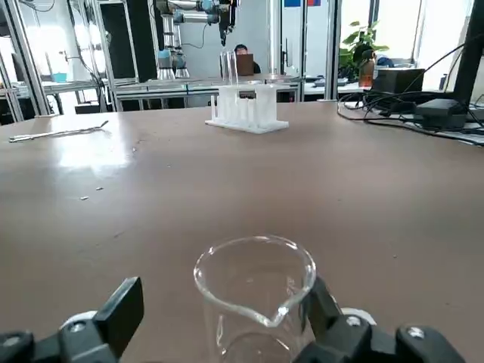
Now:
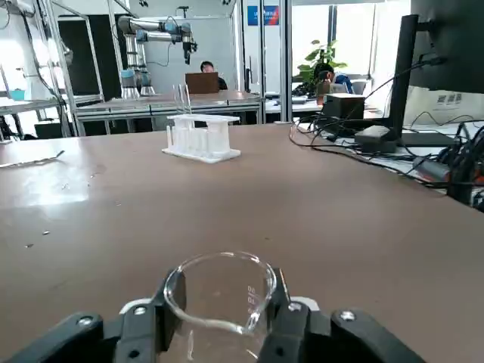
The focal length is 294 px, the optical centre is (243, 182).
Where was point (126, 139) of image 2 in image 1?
[167, 113]
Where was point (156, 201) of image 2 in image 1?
[208, 164]
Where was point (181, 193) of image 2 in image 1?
[232, 158]
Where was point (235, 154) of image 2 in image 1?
[283, 126]
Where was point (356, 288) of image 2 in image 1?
[467, 254]
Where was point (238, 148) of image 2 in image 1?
[286, 120]
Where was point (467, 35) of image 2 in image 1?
out of view
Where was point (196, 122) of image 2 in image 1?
[241, 93]
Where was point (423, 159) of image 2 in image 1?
out of view
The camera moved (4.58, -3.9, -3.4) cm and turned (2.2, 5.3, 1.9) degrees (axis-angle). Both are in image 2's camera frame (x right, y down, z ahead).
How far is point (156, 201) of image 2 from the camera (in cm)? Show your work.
Same point in image 1: (208, 164)
Lens distortion: small
With the camera's turn undone = (208, 164) rotated by (-2.2, -5.3, -1.9) degrees = (180, 177)
Parallax in x = 180 - 156 = 24 px
Pixels from centre = 180 - 243 = -63 px
Depth = (focal length * move right - pixels from centre * move ahead) / parallax = (294 * 4.58 - (-63) * (-3.4)) / 24 = (1346.52 - 214.2) / 24 = 1132.32 / 24 = 47.2 cm
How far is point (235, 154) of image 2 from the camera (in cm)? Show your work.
Same point in image 1: (283, 126)
Lens distortion: small
With the camera's turn undone = (283, 126) rotated by (-2.2, -5.3, -1.9) degrees = (254, 137)
Parallax in x = 254 - 235 = 19 px
Pixels from centre = 254 - 243 = 11 px
Depth = (focal length * move right - pixels from centre * move ahead) / parallax = (294 * 4.58 - 11 * (-3.4)) / 19 = (1346.52 - (-37.4)) / 19 = 1383.92 / 19 = 72.8 cm
